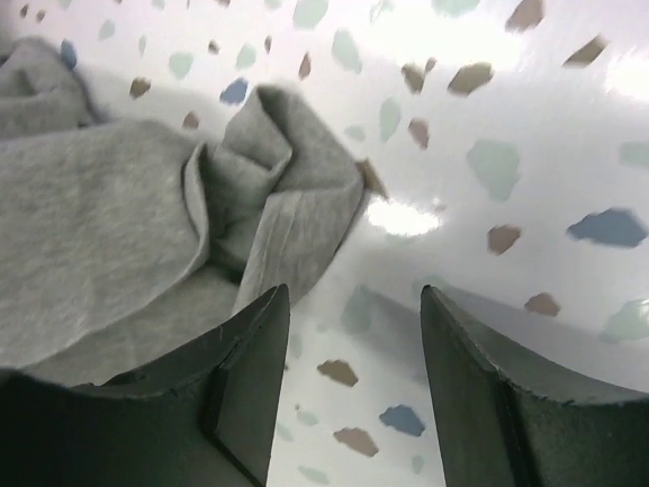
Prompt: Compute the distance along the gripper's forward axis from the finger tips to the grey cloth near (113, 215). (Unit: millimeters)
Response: 29 mm along the approach axis.

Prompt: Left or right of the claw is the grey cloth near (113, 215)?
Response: Left, I think.

